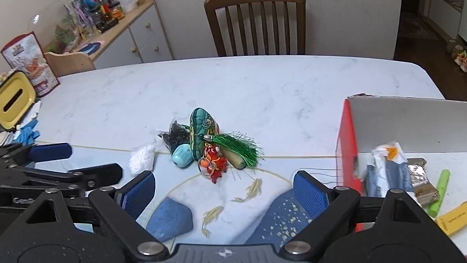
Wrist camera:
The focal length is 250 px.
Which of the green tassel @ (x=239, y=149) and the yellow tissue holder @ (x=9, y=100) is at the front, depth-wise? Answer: green tassel
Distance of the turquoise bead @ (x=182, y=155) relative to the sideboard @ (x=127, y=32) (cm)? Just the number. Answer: 78.3
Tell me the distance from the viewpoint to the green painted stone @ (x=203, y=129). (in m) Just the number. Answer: 0.375
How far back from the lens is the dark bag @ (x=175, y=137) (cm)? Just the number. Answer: 42.0
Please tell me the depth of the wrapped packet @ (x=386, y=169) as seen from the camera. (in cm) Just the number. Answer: 24.4
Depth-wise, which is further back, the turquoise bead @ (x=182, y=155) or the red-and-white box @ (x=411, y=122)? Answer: turquoise bead
